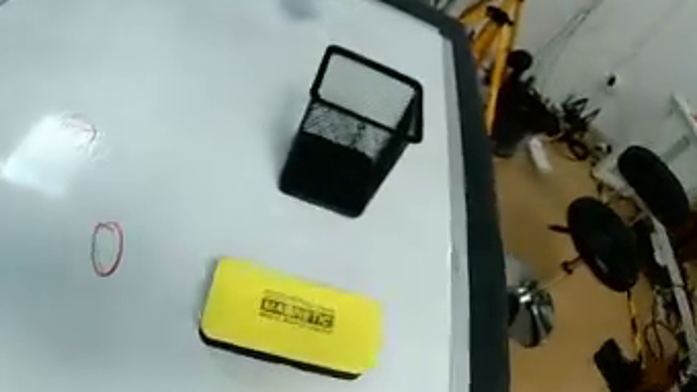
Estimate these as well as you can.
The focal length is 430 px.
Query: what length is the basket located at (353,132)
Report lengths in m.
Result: Best guess, 0.119m.
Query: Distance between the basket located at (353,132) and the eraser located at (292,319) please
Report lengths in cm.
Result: Looks like 12.4cm.
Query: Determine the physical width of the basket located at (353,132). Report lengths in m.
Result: About 0.069m, judging by the image.
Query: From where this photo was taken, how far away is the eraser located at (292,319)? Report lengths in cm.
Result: It's about 25.2cm away.
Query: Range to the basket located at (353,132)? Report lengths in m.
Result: About 0.272m.
